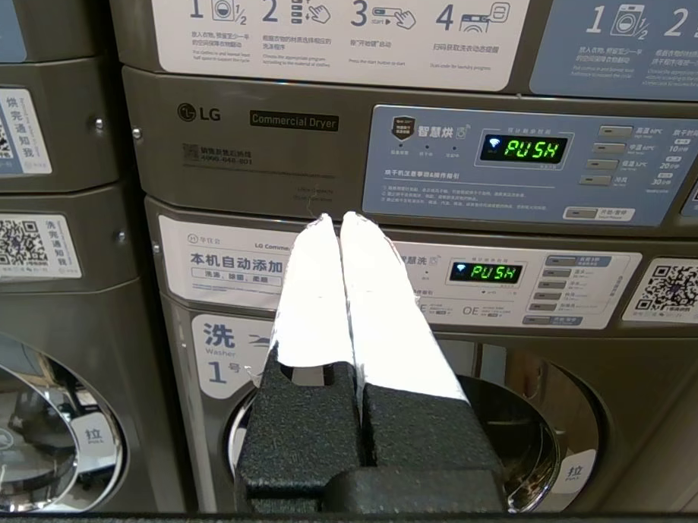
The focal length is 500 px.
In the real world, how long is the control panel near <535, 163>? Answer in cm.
28.1
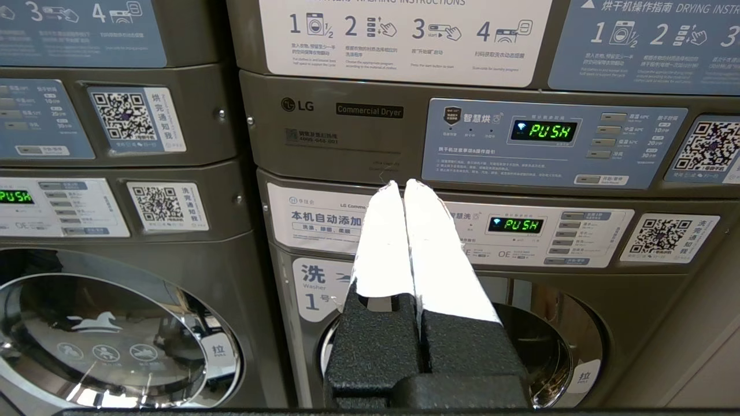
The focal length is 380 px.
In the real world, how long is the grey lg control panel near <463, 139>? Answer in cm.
28.3
